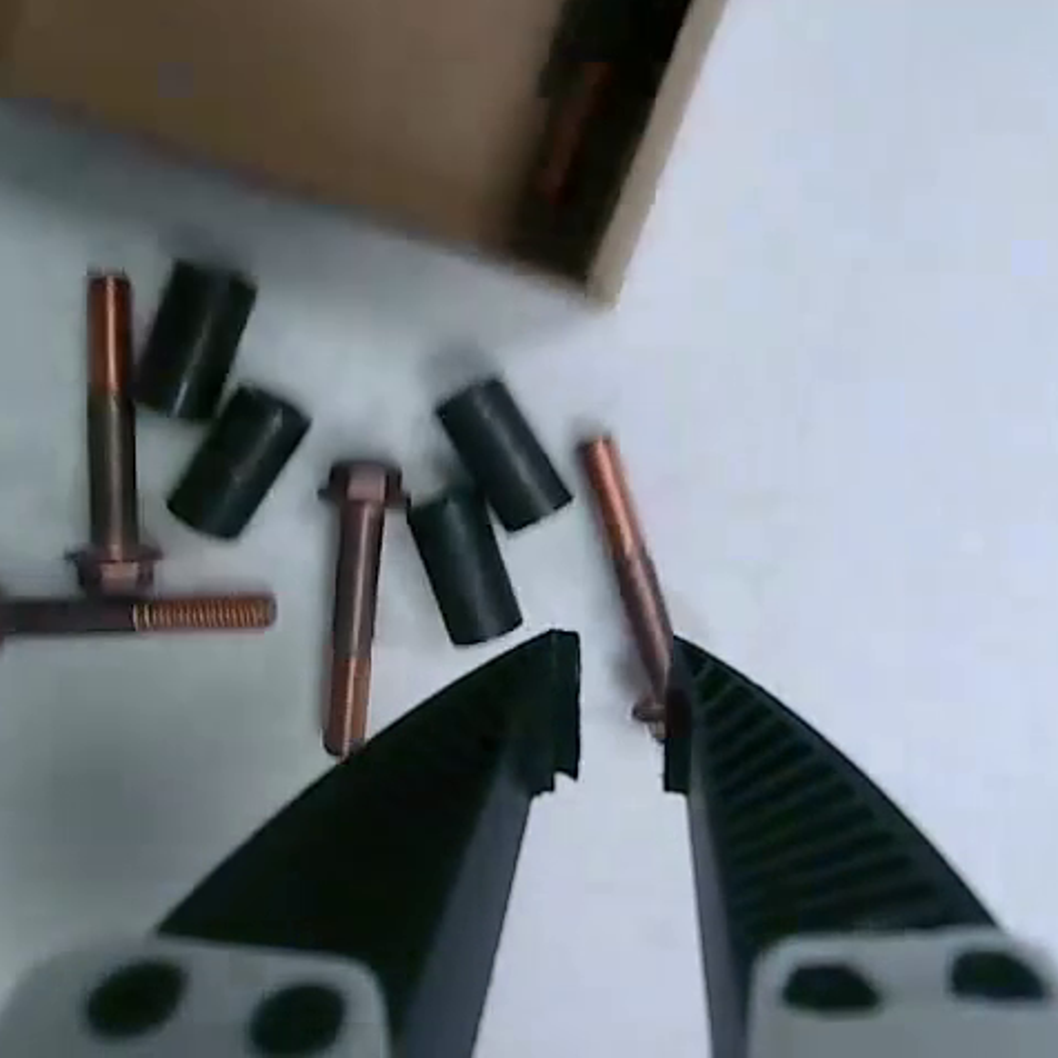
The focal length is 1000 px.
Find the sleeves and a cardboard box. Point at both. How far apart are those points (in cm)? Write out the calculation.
Sleeves: pixel (463, 563), depth ≈ 22.0 cm
Cardboard box: pixel (243, 101), depth ≈ 21.7 cm
Gap across the image ≈ 11.0 cm
Depth gap = 22.0 − 21.7 = 0.3 cm
Distance = √(gap across the image² + depth gap²) = √(11.0² + 0.3²) = 11.0 cm
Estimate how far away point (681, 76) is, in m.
0.167
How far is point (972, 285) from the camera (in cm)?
22.3
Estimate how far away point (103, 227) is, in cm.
22.3
